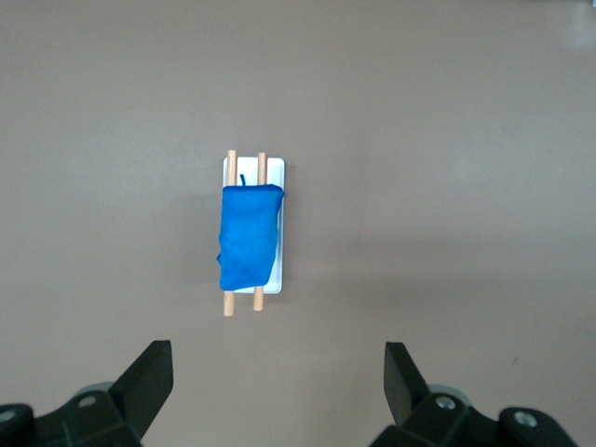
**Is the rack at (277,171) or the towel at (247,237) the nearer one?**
the towel

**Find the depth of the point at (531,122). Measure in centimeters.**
65.3 centimeters

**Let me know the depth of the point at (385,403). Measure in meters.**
0.679 meters

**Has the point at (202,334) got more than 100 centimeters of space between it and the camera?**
no

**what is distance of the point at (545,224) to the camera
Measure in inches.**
26.2 inches

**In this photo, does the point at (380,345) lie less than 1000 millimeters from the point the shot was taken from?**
yes

